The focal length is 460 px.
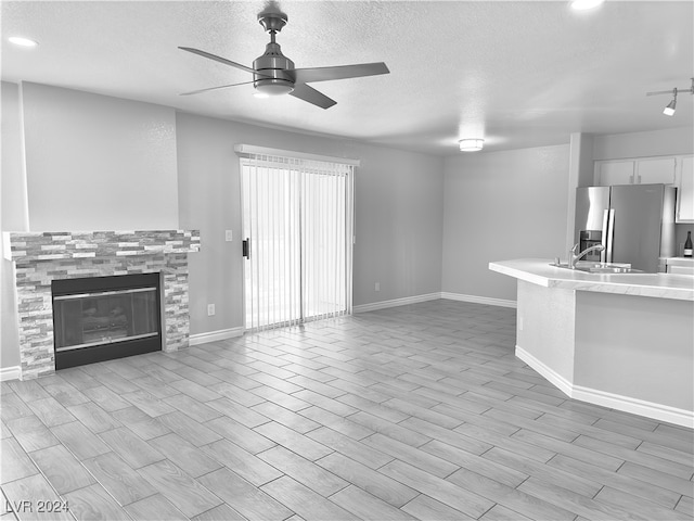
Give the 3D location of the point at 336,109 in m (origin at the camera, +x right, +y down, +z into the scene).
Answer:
(-0.11, -1.55, 4.71)

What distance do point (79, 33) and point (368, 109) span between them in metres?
2.64

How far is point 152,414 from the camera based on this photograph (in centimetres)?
327

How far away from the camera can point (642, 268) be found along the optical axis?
17.7 feet

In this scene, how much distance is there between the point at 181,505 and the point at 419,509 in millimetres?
1146

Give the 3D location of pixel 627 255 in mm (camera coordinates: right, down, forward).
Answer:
(3322, -58, 5445)

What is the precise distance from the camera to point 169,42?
9.59 ft

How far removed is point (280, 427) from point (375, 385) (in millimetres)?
1042

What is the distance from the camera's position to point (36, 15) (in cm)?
254

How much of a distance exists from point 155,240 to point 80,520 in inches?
111

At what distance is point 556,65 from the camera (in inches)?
130

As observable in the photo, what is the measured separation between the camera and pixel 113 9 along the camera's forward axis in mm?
2467

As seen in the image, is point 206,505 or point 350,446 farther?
point 350,446

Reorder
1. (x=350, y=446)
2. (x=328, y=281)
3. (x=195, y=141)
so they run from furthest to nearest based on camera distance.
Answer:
(x=328, y=281) > (x=195, y=141) > (x=350, y=446)

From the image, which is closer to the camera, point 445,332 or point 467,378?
point 467,378

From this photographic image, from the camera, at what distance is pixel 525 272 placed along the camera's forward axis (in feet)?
13.0

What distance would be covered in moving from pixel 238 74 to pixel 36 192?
2055mm

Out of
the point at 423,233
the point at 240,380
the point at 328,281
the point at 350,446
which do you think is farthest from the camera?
the point at 423,233

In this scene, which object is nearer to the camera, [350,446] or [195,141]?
[350,446]

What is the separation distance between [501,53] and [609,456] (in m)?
2.62

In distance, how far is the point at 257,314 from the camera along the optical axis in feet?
18.5

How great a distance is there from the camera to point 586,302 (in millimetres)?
3537

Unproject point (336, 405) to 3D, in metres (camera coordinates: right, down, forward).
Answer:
(-0.08, 1.09, 3.45)
